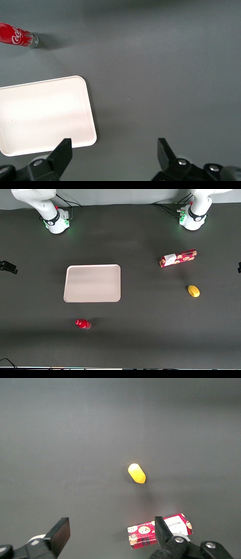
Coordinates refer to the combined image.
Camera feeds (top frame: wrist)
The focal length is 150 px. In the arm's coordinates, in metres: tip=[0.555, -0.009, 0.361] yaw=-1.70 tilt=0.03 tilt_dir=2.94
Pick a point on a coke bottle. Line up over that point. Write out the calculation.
Coke bottle: at (17, 39)
Spot straight below the gripper: (120, 89)
Offset right in the picture ≈ -0.286 m
Offset up in the picture ≈ 0.162 m
Picture right, in the arm's axes = (cos(yaw), sin(yaw)) = (cos(-1.70), sin(-1.70)) = (-0.129, -0.992)
Picture up, in the arm's axes = (-sin(yaw), cos(yaw)) = (0.992, -0.129)
Move = offset right * picture right + offset up * picture up = -0.286 * (-0.129, -0.992) + 0.162 * (0.992, -0.129) = (0.198, 0.263) m
Goal = tip + move = (0.555, -0.009) + (0.198, 0.263) = (0.753, 0.254) m
Length of the move = sqrt(0.198^2 + 0.263^2) = 0.329 m
Lined up before moving (within 0.02 m)? 0.329 >= 0.02, so no
